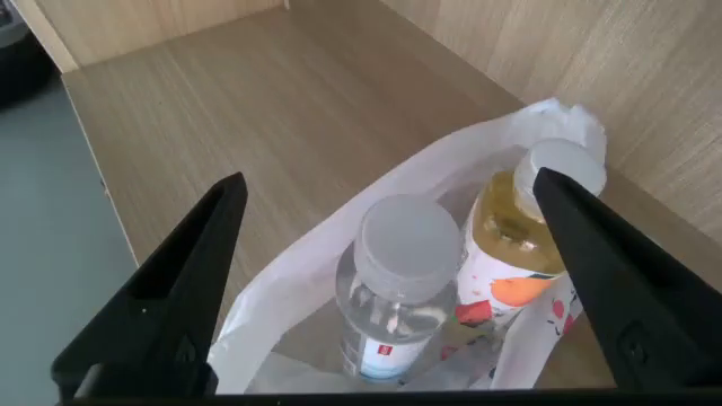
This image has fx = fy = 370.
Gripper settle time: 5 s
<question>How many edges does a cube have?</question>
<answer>A cube has 12 edges.</answer>
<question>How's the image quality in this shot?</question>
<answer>It's a bit soft and grainy, but the main objects are still easy to make out.</answer>
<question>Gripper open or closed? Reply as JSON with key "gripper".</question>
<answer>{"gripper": "open"}</answer>
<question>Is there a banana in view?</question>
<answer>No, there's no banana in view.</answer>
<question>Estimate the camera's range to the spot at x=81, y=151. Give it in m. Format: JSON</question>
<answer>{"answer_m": 1.303}</answer>
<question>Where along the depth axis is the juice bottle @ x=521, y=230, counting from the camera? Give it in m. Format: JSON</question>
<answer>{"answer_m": 0.198}</answer>
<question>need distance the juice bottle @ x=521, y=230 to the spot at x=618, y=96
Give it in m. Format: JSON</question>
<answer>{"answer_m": 0.267}</answer>
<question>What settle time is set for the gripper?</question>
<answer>5 s</answer>
